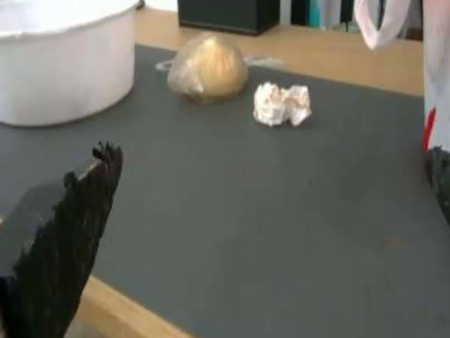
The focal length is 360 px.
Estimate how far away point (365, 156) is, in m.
0.393
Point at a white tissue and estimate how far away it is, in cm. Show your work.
Position in the image: (277, 105)
Edges: (254, 104), (310, 104)
Span in pixels = 310 - 254 = 56 px
Actual span ≈ 6.8 cm
Distance from the camera = focal length × actual span / span in pixels = 360 × 6.8 / 56 = 43.7 cm
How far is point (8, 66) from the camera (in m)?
0.399
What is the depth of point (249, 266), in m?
0.281
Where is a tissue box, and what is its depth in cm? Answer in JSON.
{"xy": [238, 1], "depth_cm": 74.8}
